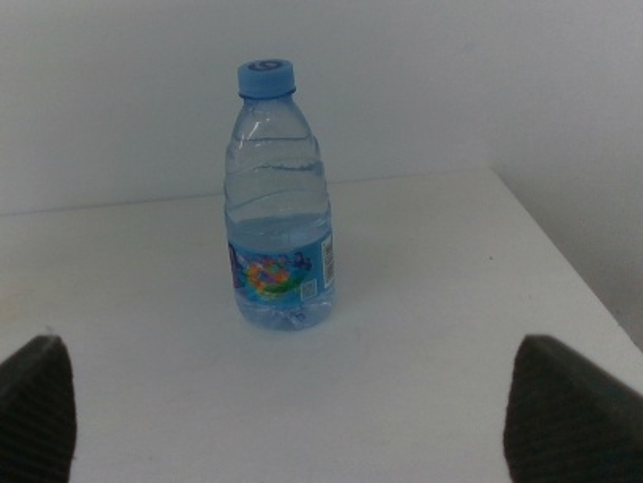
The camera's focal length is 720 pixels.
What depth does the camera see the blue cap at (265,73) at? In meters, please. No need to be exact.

0.39

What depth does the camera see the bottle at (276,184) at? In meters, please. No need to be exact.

0.41

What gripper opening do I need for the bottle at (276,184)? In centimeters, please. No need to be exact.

6

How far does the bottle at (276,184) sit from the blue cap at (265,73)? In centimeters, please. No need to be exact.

6

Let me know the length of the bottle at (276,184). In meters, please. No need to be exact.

0.16

